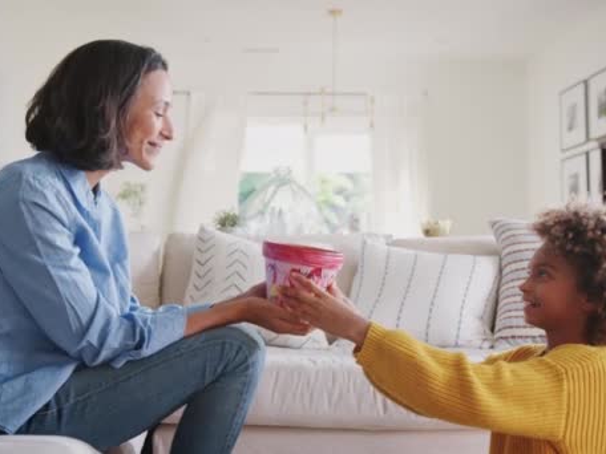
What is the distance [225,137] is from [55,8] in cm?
187

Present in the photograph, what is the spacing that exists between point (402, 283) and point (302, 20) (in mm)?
3990

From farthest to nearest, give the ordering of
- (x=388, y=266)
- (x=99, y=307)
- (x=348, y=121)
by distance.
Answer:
(x=348, y=121), (x=388, y=266), (x=99, y=307)

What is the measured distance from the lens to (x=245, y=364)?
1207 mm

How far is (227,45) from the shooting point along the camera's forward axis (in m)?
6.68

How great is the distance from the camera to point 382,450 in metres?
1.95

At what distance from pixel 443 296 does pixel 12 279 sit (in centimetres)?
164

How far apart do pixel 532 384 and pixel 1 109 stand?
193 inches

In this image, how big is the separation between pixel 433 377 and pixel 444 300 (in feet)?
4.45

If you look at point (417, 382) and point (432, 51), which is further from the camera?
point (432, 51)

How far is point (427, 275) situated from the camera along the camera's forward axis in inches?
97.8

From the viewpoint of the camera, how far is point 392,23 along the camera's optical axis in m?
6.04

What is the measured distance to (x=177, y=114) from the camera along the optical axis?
681 centimetres

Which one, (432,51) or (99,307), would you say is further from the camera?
(432,51)

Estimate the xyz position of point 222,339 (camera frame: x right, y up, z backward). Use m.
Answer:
(-0.13, -0.18, -1.20)

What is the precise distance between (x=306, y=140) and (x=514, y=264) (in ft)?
15.8

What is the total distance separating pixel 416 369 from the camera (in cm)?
111

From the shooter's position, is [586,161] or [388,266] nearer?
[388,266]

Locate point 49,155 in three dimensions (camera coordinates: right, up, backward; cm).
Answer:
(-41, 12, -119)

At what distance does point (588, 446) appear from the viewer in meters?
1.13

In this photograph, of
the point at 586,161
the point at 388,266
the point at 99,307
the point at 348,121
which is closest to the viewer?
the point at 99,307

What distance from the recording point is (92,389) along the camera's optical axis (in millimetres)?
1120

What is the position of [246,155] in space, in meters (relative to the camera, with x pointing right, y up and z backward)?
(-0.54, 0.68, -7.07)
